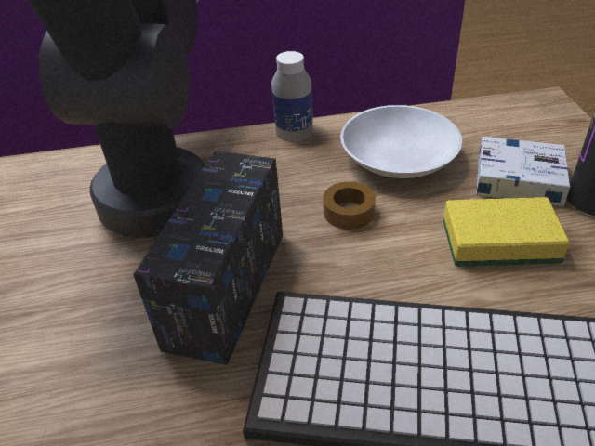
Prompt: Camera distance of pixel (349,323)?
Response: ~18.4 inches

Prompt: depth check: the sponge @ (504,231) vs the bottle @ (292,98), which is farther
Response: The bottle

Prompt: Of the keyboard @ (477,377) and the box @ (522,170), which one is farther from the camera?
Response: The box

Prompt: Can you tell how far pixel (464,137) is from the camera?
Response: ~26.8 inches

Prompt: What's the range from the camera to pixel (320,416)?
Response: ~15.9 inches

